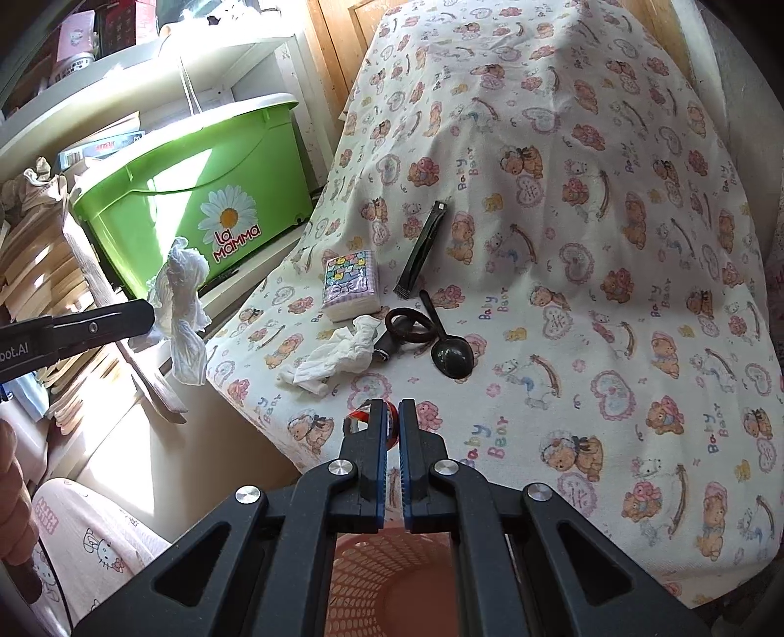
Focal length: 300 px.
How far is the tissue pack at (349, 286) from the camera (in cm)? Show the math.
Physical size ≈ 5.4 cm
Edge pixels: (323, 290), (377, 282)
Apparent size = √((377 - 323)² + (290 - 282)²) = 55 px
Depth = focal length × physical size / apparent size = 300 × 5.4 / 55 = 29.5 cm
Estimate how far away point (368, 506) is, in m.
0.069
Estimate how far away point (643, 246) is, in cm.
17.8
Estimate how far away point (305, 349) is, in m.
0.273
